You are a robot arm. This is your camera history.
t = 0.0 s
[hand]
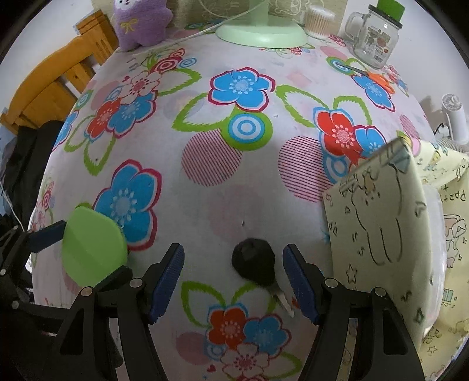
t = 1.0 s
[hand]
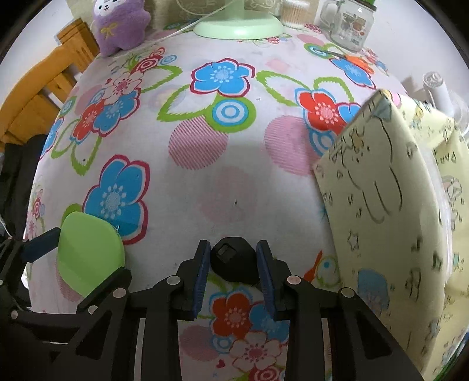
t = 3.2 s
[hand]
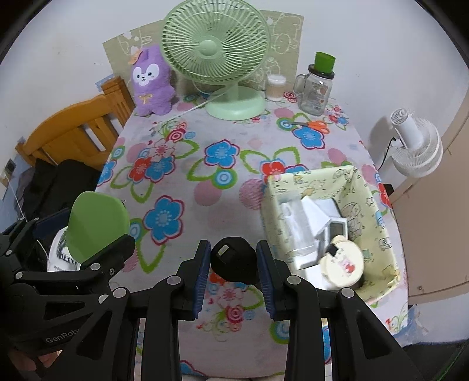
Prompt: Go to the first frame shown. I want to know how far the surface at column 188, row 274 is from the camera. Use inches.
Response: About 5.1 inches.

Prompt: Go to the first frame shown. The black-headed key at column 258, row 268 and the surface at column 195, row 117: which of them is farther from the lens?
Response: Farther: the surface at column 195, row 117

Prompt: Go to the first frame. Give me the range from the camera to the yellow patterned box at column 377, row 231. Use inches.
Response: It's 2.6 inches away.

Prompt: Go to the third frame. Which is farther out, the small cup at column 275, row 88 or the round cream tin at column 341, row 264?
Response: The small cup.

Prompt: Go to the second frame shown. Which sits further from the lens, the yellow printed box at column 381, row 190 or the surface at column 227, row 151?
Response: The surface at column 227, row 151 is deeper.

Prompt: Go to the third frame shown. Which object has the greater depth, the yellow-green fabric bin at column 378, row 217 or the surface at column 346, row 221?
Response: My answer is the surface at column 346, row 221.

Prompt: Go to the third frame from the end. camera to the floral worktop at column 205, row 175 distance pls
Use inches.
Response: 5.9 inches, roughly.

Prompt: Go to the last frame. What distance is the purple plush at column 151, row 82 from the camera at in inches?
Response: Its depth is about 15.0 inches.

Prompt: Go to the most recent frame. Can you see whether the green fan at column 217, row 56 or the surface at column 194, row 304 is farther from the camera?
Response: My answer is the green fan at column 217, row 56.

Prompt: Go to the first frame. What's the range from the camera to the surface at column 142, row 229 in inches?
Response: The depth is 5.6 inches.

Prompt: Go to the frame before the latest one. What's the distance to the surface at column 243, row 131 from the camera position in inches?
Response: The surface at column 243, row 131 sits about 6.0 inches away.

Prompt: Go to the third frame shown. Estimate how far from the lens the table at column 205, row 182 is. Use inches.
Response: The depth is 13.7 inches.

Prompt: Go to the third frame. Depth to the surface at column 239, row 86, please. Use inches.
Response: About 19.8 inches from the camera.

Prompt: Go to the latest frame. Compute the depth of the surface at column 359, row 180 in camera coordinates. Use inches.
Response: It's roughly 8.9 inches from the lens.

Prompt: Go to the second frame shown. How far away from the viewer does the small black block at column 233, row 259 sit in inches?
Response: The camera is 4.5 inches from the small black block at column 233, row 259.

